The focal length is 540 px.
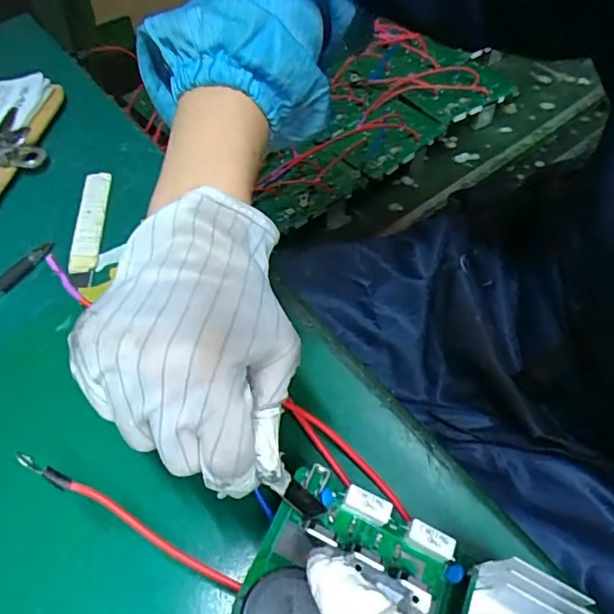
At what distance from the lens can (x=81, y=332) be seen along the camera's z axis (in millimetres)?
226

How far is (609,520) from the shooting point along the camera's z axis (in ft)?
1.211

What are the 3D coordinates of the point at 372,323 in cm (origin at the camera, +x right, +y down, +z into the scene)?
(5.7, 1.4, 46.6)

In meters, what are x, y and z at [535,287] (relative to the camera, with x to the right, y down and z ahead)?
(0.186, -0.016, 0.438)

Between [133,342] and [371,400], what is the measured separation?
0.164 meters

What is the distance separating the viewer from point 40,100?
0.544 m

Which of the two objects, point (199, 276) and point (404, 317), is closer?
point (199, 276)

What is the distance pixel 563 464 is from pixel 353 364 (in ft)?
0.580

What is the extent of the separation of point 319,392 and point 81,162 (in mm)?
336

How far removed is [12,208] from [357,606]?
0.438 m

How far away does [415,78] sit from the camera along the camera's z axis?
0.841m

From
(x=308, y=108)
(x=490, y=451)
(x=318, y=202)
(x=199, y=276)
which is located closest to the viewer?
(x=199, y=276)

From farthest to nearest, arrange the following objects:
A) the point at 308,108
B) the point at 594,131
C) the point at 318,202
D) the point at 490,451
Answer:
the point at 594,131 > the point at 318,202 > the point at 490,451 > the point at 308,108

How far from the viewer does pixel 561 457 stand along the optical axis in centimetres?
39.2

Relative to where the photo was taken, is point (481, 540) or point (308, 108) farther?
point (308, 108)

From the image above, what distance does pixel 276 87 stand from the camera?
286 mm

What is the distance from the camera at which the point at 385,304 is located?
46.9 centimetres

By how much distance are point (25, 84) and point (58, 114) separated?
5.1cm

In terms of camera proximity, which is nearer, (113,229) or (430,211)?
(113,229)

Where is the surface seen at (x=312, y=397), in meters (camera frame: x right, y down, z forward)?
(0.003, 0.056, 0.330)

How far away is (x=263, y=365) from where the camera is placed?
24.1 centimetres

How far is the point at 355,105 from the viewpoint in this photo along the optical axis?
862 mm

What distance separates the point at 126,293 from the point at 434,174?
67.7 centimetres
